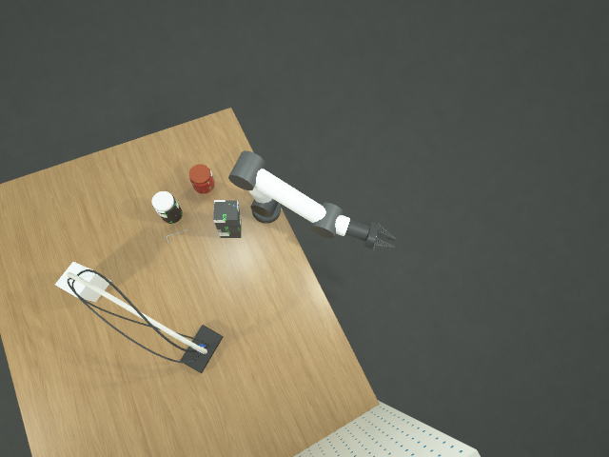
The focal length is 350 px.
Please estimate how far the box located at <227, 218> lies from the jar located at <202, 179>.
24 cm
Estimate how far from the lens the jar located at <202, 179> is.
124 cm
What's the z-distance of point <12, 136> from the camera?
199 cm
Let me know the depth of the box located at <227, 218>.
110 cm
For the log: distance between point <269, 100> and point <202, 349>?
171 cm
What is the direct line distance between point <172, 208> and point <253, 209>?
27 cm
What is the distance between point <12, 136> and point <246, 318>, measured point to point?
185 cm
